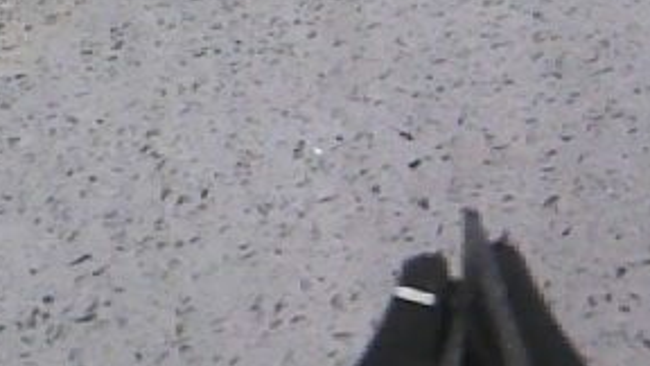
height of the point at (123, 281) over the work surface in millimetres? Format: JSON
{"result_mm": 0}
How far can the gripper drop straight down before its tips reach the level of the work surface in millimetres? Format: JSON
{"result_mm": 49}
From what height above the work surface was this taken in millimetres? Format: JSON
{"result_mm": 142}
